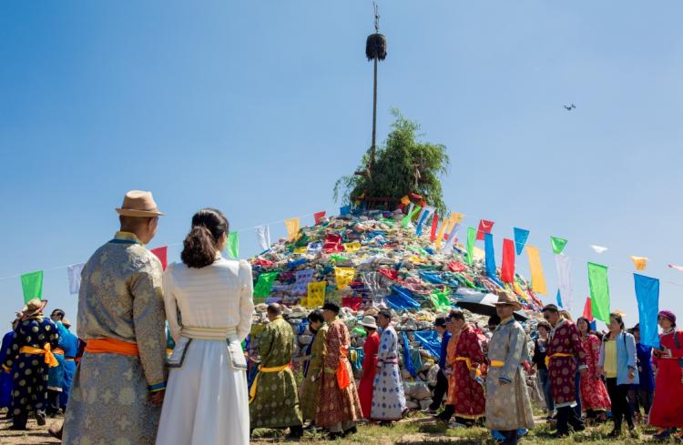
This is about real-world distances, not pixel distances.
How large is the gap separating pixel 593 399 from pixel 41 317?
8352mm

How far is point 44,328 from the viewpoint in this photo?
8.66 m

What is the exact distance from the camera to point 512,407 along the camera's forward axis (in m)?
6.44

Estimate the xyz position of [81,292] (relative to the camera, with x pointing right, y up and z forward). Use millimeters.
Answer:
(-1613, -435, 3758)

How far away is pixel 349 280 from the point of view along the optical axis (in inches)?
695

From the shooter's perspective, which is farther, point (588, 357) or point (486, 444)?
point (588, 357)

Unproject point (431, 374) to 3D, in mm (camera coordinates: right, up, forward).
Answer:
(1856, -3147, 12531)

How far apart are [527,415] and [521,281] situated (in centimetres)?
1763

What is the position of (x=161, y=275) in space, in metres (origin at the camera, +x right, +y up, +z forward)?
(-1.15, -0.34, 3.86)

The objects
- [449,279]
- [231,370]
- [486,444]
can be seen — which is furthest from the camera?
[449,279]

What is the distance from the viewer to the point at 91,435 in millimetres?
3537

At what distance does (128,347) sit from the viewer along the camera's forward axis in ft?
12.0

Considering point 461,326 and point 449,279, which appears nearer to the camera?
point 461,326

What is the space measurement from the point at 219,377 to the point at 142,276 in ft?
2.54

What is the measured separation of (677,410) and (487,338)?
556 centimetres

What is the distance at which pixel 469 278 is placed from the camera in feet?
62.4

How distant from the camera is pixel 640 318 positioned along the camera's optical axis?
30.9 ft

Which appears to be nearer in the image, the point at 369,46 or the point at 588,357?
the point at 588,357

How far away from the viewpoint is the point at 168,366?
368 cm

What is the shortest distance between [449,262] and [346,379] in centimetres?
1222

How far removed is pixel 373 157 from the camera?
2883cm

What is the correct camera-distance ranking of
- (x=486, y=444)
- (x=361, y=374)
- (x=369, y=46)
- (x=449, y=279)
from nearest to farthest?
(x=486, y=444), (x=361, y=374), (x=449, y=279), (x=369, y=46)

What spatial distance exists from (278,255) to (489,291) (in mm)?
8233
